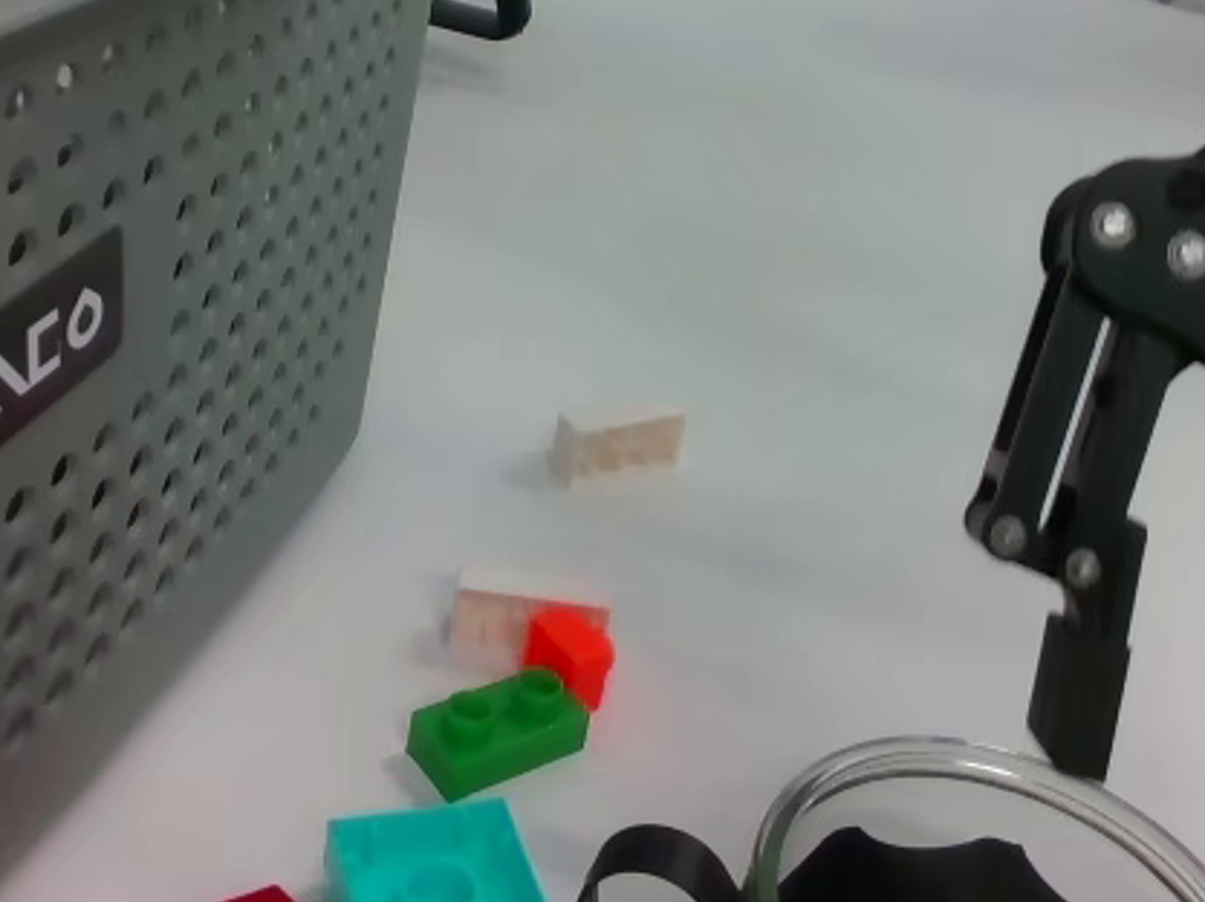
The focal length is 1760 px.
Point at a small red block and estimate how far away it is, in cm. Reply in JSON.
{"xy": [570, 643], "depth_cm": 34.2}
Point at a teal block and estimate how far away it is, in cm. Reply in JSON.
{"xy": [434, 880], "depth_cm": 29.1}
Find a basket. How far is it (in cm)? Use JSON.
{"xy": [30, 238], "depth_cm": 23.1}
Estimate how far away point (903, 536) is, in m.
0.421
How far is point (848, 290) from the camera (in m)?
0.532
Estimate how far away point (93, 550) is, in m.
0.272
